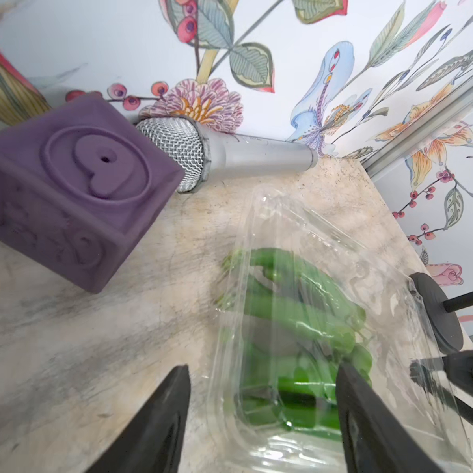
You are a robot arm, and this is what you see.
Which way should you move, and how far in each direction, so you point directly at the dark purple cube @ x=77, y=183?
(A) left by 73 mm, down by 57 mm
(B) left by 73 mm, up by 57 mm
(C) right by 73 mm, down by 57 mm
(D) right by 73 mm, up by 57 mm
(B)
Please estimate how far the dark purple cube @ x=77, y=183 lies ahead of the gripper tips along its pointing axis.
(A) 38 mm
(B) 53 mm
(A)
